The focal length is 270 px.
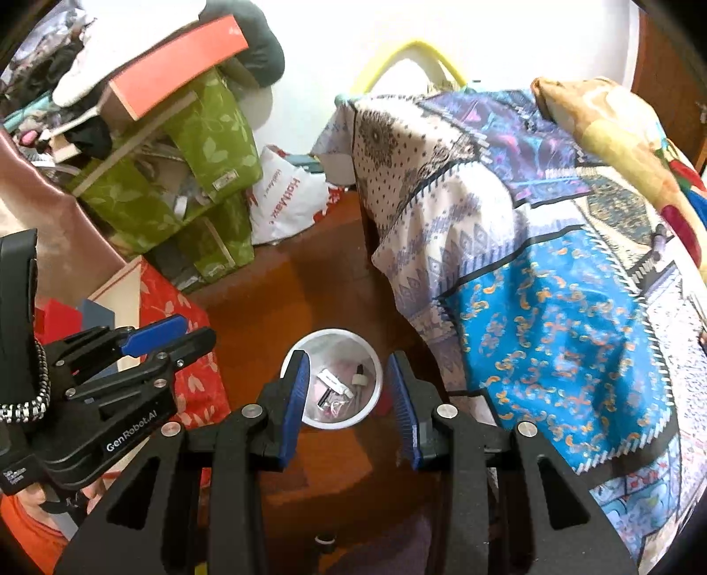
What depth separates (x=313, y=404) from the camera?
0.593 metres

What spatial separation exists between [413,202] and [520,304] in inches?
6.19

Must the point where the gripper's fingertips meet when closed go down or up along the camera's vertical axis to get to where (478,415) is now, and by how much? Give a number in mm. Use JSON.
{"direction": "down", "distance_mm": 95}

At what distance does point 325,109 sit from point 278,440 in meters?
1.089

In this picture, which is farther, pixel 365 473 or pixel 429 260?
pixel 365 473

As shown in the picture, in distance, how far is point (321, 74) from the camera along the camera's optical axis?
73.7cm

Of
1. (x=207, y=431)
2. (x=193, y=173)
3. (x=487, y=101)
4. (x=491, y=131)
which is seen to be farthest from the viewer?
(x=193, y=173)

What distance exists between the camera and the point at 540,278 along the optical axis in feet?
0.680

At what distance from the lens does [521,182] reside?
25.5 centimetres

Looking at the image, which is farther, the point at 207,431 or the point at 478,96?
the point at 478,96

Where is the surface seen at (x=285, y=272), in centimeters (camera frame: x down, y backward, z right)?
(-6.6, -83.6, -18.8)

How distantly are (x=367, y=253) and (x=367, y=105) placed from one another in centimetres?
46.0

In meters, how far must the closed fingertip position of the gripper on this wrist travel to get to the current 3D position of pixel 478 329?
0.180

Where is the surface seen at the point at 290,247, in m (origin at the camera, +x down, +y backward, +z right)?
(-0.152, -0.882, -0.182)

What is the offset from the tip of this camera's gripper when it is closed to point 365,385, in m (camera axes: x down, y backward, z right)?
(0.171, -0.463, 0.043)

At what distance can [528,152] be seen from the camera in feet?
0.831

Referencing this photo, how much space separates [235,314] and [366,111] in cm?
67.1

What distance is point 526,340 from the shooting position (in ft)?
0.704

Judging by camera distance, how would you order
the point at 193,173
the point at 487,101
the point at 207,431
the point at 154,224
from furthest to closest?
the point at 154,224 > the point at 193,173 > the point at 487,101 > the point at 207,431

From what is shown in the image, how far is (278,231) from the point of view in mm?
867

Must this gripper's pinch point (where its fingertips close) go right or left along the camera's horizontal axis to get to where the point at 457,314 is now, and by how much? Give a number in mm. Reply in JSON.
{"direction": "right", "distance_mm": 117}

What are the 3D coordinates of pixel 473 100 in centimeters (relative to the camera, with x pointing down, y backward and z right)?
(-30.3, -31.5, 20.1)

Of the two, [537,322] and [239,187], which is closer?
[537,322]

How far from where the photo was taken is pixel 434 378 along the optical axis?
613mm

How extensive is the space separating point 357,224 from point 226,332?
54.3 cm

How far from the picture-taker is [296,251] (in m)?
0.871

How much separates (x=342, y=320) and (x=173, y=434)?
670 millimetres
